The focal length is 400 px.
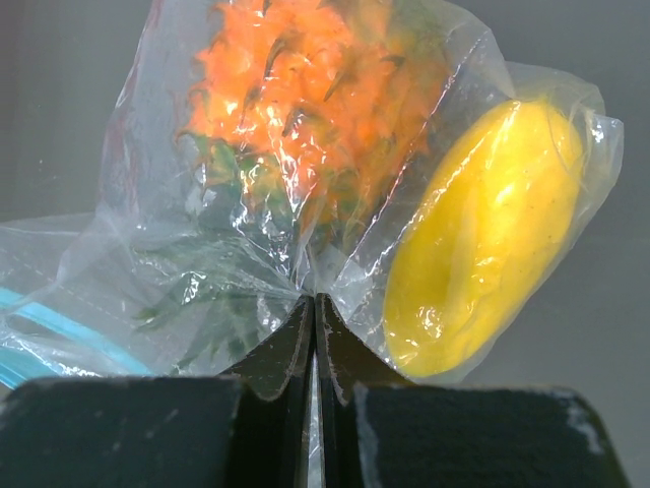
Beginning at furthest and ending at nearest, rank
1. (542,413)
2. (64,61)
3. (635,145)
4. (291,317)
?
(64,61) → (635,145) → (291,317) → (542,413)

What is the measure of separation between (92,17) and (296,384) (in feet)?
1.138

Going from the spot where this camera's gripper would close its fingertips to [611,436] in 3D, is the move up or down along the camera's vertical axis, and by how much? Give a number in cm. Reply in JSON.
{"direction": "down", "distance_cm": 6.5}

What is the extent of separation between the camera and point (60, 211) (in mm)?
308

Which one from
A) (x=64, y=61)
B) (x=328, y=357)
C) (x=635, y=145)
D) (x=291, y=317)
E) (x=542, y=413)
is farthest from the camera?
(x=64, y=61)

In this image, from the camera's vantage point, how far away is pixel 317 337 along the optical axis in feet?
0.339

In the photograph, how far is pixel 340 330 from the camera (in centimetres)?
10.5

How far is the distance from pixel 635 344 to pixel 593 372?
0.84 inches

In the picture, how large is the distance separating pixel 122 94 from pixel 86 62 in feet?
0.165

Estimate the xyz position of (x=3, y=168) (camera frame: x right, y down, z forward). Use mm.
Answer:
(-273, -67, 334)

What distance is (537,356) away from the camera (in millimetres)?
189

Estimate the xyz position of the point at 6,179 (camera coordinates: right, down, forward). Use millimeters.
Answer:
(-269, -57, 332)

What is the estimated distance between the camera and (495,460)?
3.0 cm

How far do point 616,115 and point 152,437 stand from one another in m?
0.221

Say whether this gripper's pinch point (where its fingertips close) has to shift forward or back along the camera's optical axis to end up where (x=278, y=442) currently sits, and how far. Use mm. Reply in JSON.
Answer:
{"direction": "back", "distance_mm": 98}

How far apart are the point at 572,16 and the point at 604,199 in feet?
0.288

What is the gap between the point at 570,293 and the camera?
18.5 centimetres

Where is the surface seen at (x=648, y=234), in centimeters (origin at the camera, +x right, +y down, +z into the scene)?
(14.3, -0.6, 17.4)

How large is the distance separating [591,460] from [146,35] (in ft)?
1.085

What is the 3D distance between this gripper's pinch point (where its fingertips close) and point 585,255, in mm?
130

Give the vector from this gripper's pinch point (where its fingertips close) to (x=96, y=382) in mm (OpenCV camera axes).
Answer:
(-16, -9, -116)

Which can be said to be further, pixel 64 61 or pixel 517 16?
pixel 64 61

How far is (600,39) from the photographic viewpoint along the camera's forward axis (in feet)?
0.594

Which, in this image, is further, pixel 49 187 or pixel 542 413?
pixel 49 187

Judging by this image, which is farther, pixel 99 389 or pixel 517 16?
pixel 517 16

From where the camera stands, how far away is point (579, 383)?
0.183 metres

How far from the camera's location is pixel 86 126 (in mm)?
300
